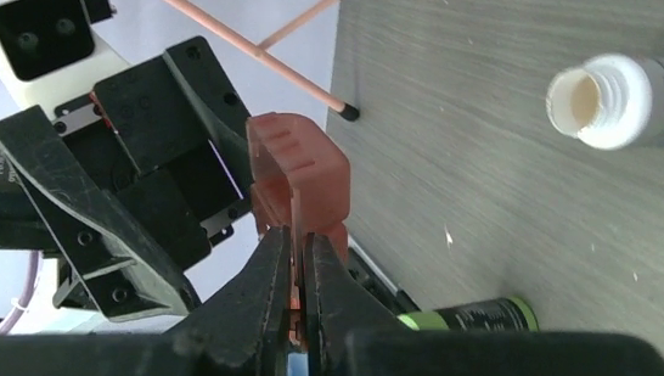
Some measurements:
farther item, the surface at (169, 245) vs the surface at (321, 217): the surface at (169, 245)
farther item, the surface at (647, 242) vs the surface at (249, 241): the surface at (249, 241)
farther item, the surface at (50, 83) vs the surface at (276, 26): the surface at (276, 26)
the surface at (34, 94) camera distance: 25 cm
